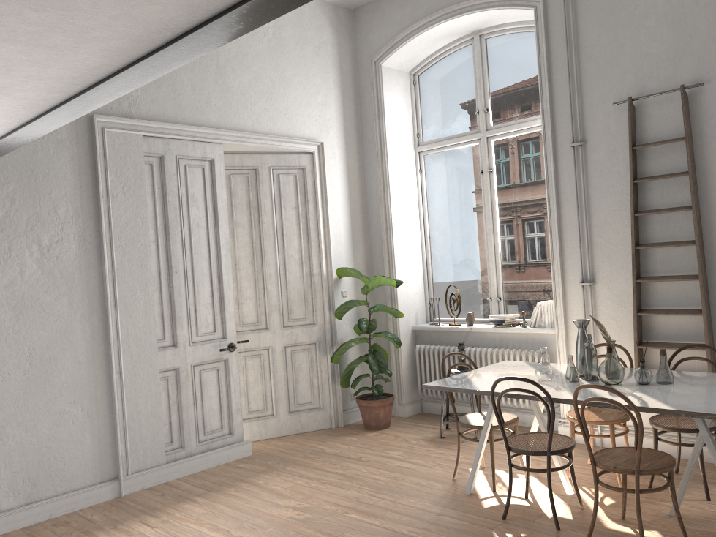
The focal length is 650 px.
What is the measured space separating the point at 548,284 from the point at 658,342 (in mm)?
1350

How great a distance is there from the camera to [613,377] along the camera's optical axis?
4.02m

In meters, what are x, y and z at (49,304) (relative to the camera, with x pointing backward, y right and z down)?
(-4.69, -2.23, 0.26)

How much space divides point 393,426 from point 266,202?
2.57 m

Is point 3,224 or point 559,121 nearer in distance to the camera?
point 3,224

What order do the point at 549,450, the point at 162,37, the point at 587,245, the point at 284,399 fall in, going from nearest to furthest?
the point at 162,37 → the point at 549,450 → the point at 587,245 → the point at 284,399

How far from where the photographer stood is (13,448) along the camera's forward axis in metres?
4.47

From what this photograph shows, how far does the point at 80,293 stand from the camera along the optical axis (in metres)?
4.85

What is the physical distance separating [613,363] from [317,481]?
2.38 m

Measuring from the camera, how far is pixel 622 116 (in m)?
5.13

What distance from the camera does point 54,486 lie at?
4654 mm

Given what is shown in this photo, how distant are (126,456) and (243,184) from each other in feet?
8.89

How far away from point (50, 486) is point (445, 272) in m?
4.24

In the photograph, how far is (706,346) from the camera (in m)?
4.50

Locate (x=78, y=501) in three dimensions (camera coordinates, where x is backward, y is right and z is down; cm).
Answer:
(-474, -204, 170)

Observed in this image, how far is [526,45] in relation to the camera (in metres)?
6.23

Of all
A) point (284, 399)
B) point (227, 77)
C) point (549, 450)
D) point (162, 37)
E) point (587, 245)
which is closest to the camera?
point (162, 37)

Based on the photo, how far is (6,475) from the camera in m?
4.43

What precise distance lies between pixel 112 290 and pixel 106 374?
644 millimetres

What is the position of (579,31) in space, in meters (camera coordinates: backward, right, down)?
(-5.33, 1.82, -1.95)

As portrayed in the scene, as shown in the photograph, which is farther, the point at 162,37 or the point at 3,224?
the point at 3,224

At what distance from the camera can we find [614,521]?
3887mm

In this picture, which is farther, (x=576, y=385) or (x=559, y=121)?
(x=559, y=121)
